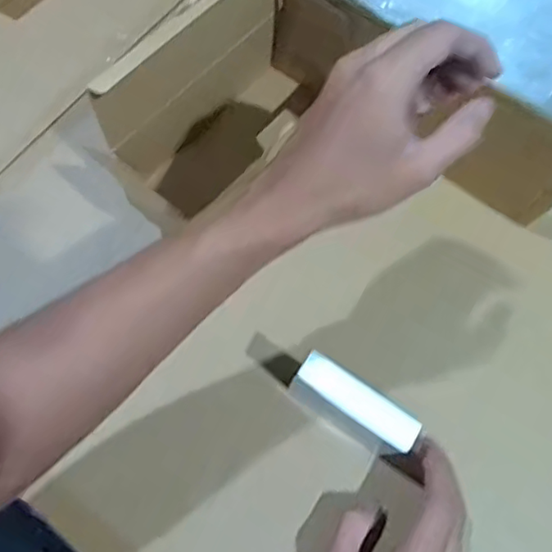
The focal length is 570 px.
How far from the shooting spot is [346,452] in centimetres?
48.6

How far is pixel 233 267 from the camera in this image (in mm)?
310

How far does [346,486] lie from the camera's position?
1.592ft

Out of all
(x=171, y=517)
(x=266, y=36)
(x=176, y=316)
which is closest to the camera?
(x=176, y=316)

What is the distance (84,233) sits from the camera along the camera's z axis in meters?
0.55

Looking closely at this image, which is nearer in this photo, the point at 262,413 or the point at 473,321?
the point at 262,413

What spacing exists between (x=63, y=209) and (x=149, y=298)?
0.934 feet

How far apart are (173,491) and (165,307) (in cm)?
22.2

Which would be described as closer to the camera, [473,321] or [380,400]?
[380,400]

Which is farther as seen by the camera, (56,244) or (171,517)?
(56,244)

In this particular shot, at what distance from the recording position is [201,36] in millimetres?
513

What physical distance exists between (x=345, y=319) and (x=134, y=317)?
10.18 inches

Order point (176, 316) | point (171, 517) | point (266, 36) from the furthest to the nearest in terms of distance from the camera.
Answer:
point (266, 36) > point (171, 517) > point (176, 316)

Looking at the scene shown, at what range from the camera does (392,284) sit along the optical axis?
53.3 cm

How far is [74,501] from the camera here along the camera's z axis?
1.521 feet

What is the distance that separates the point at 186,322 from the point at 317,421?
0.20 m

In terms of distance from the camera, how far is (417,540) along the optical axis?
0.43 m

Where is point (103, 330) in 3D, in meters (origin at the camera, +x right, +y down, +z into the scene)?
(-0.091, 0.026, 0.304)

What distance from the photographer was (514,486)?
0.52 metres

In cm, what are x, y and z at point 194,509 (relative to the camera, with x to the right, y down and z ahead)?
(-6.5, 17.0, 47.6)

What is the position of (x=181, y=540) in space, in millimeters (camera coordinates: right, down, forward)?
(-74, 190, 470)

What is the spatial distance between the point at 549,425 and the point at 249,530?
261mm

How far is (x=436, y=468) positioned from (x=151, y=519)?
21.2cm
